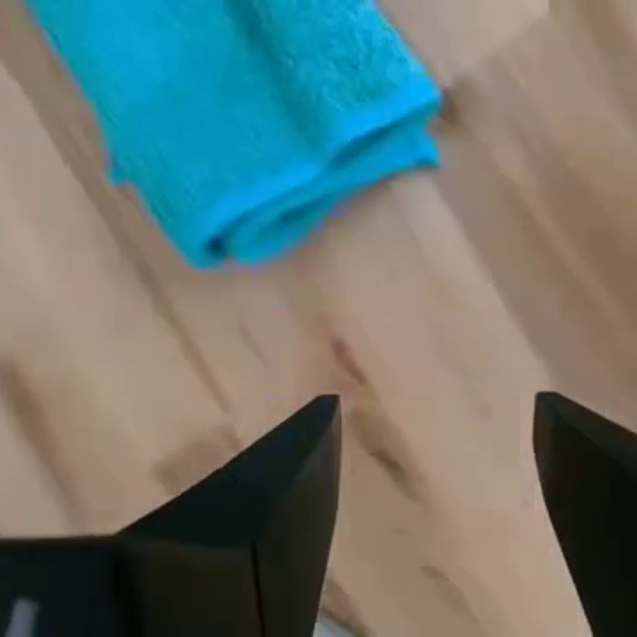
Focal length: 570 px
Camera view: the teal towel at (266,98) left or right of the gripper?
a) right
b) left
b

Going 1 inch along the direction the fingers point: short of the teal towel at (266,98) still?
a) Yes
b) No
a

